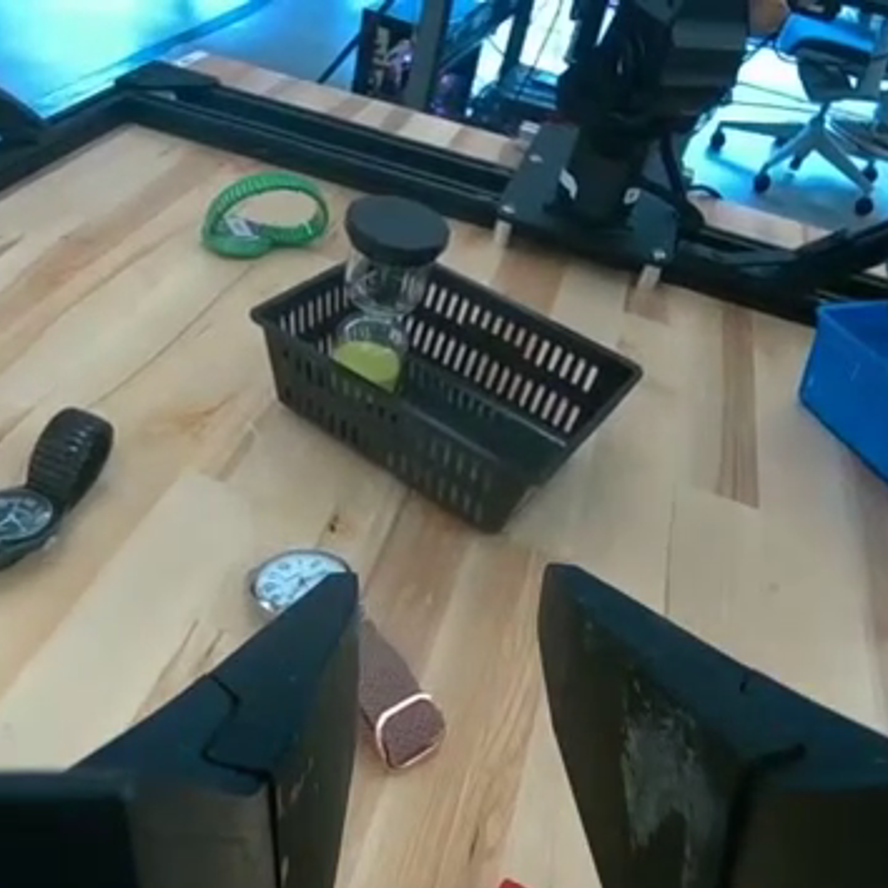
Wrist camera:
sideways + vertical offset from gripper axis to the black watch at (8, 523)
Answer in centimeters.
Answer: left by 15.4 cm, then down by 7.3 cm
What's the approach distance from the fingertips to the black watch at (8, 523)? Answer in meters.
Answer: about 0.185 m
